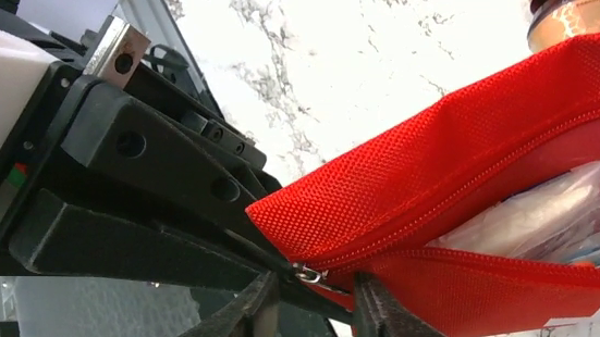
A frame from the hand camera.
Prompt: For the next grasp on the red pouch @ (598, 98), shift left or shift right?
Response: right

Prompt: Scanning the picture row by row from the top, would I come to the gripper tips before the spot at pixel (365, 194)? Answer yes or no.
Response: No.

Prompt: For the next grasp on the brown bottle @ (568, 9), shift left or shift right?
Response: right

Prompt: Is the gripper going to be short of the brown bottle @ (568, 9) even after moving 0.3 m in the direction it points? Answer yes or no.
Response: No.

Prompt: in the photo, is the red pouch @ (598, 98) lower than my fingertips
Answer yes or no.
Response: No.

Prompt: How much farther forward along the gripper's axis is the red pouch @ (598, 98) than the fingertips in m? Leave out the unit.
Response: 0.03

